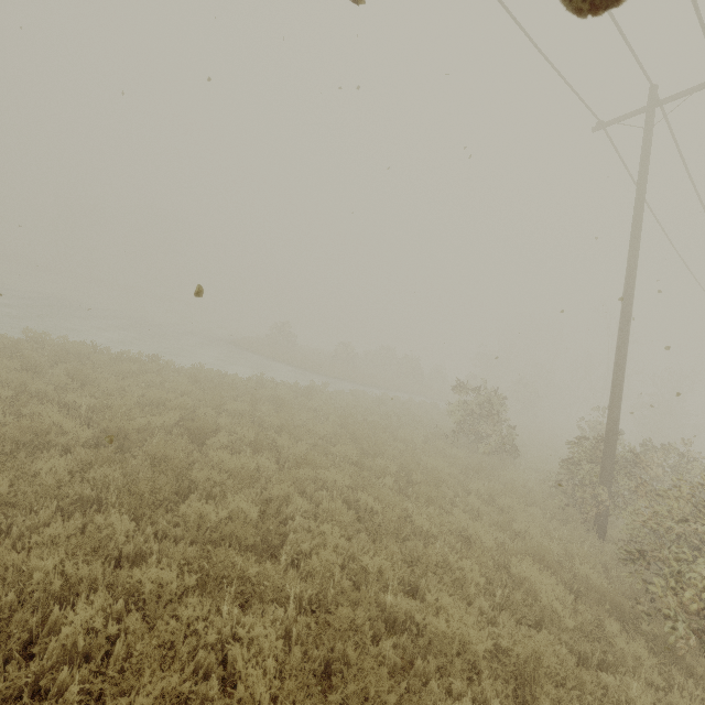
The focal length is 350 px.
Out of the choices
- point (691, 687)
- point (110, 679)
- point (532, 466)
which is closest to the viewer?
point (110, 679)

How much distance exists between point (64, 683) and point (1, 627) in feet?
2.49

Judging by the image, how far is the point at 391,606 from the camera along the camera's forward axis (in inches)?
177

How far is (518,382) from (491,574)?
28226 millimetres

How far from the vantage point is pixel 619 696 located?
411 cm

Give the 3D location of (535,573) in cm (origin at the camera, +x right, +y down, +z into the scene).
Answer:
(293, 353, 563)

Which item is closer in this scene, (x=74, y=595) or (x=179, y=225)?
(x=74, y=595)

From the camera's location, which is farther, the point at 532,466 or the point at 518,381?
the point at 518,381

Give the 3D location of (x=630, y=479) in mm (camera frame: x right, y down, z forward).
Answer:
(7065, 3232, 8953)

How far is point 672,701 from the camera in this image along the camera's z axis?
3.94m

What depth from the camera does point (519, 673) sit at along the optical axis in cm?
391

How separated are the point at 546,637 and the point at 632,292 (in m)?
8.50

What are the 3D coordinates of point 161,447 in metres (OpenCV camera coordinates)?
(-3.40, 1.69, 6.27)

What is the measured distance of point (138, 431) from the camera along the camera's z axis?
25.3ft

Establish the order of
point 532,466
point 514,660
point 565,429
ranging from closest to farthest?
1. point 514,660
2. point 532,466
3. point 565,429

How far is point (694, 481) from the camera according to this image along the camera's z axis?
964cm

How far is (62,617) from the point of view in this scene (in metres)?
3.17

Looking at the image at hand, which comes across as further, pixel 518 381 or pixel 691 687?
pixel 518 381

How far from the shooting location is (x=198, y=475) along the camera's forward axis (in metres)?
5.84

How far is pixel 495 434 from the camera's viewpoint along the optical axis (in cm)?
1289

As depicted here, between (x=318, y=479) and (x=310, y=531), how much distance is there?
56.2 inches
